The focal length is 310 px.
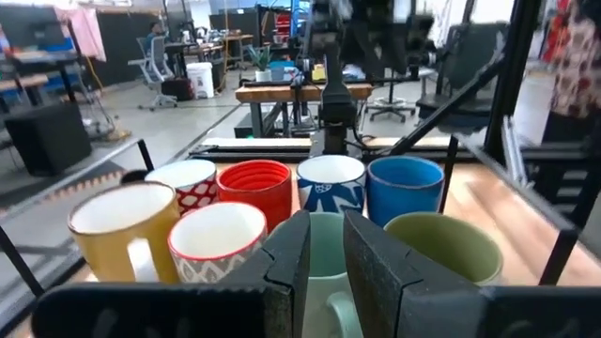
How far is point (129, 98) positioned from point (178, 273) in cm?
638.5

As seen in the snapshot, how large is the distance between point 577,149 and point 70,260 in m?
1.056

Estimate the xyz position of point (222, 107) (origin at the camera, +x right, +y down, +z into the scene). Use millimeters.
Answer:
(-1363, -1088, 5146)

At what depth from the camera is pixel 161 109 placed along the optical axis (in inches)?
208.58

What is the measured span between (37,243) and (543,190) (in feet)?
8.891

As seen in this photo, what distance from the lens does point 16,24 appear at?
131.32 inches

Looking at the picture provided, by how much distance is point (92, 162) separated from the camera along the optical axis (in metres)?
3.303

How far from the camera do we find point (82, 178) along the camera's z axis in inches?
115.41

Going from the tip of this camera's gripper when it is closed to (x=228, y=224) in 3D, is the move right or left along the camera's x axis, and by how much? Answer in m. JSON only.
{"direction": "left", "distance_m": 0.076}

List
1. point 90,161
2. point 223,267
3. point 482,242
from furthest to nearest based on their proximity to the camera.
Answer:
1. point 90,161
2. point 482,242
3. point 223,267

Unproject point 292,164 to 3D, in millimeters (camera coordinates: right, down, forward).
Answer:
(-26, -18, 788)

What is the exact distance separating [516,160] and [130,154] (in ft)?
12.429

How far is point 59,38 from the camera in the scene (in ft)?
12.407

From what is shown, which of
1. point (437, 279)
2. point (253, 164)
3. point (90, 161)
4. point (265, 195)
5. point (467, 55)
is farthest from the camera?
point (90, 161)

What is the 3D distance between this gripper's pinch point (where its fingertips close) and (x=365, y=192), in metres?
0.267

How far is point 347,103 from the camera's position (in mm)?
697

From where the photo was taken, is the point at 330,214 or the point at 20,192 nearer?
the point at 330,214

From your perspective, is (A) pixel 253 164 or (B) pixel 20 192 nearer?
(A) pixel 253 164

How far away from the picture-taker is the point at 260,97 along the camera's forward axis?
187.2 cm

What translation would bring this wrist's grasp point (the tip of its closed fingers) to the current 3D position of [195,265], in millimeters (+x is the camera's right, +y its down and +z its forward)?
(-93, 53, 125)

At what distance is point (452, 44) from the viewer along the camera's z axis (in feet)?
8.537

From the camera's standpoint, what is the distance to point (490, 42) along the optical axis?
251.6 centimetres

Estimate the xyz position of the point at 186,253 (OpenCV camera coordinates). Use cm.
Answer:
(-9.2, 6.4, 23.9)

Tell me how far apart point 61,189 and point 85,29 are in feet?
8.993

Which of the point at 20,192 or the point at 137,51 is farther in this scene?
the point at 137,51

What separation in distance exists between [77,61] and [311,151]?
4601 millimetres

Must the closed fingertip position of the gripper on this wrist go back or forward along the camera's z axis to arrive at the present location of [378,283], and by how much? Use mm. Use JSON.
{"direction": "back", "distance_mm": 39}
